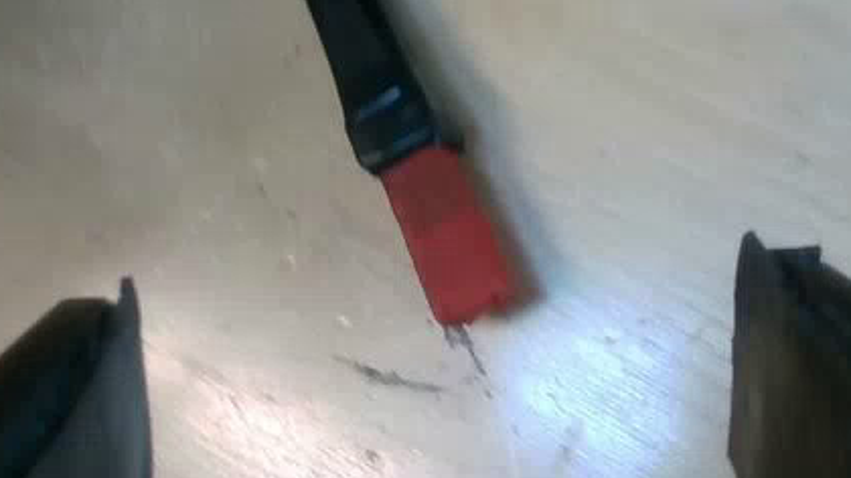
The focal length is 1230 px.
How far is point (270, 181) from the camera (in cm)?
37.7
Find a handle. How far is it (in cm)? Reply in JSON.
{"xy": [390, 122], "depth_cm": 33.6}
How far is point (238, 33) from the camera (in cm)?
39.3
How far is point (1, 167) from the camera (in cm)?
41.1
